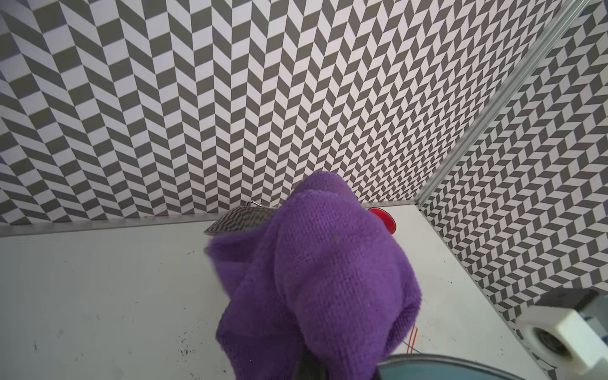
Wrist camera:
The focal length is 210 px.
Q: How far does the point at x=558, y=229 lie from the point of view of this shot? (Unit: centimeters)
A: 53.5
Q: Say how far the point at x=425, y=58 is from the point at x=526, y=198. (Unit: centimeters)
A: 47.6
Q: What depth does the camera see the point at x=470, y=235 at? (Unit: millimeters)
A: 707
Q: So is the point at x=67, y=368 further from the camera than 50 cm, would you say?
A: no
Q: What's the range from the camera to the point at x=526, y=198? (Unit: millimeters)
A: 587
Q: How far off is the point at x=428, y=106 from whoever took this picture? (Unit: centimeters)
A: 53.7
